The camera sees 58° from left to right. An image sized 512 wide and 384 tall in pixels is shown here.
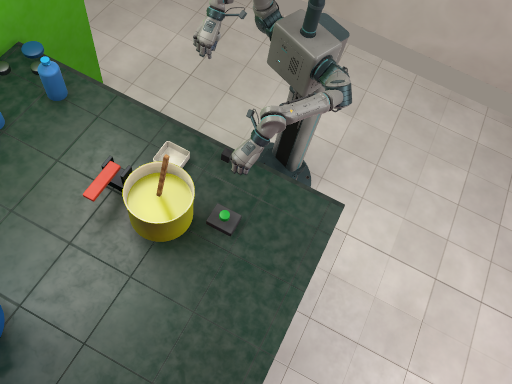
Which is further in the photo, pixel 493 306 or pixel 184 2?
pixel 184 2

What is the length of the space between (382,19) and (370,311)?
93.34 inches

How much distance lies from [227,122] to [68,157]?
140.6 centimetres

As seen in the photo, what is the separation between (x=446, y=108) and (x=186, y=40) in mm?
2074

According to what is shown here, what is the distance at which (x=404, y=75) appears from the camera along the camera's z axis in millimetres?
3645

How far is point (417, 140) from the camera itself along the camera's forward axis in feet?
10.953

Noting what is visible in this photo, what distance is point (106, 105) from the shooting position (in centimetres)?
213.0

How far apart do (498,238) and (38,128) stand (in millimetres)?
2817

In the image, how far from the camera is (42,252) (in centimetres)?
176.0

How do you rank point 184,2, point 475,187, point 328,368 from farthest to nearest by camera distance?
point 184,2
point 475,187
point 328,368

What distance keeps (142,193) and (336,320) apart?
4.664 feet

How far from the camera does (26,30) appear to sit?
2.262 meters

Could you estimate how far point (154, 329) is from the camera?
1677 millimetres

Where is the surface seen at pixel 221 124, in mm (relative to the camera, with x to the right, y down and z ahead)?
(-240, -470, 3179)

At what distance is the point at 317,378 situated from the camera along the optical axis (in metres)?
2.452

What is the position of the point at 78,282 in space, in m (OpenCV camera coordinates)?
(-0.669, 0.341, 1.723)

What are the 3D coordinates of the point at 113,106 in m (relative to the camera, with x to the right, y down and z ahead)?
(-0.665, -0.399, 2.132)

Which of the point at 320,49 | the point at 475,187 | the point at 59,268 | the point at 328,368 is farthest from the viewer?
the point at 475,187

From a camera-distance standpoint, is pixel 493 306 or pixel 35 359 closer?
pixel 35 359

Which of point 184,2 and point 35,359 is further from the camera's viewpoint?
point 184,2

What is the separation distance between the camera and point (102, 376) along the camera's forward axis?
62.19 inches

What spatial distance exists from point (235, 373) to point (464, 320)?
1.702m

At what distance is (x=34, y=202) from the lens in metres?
1.854
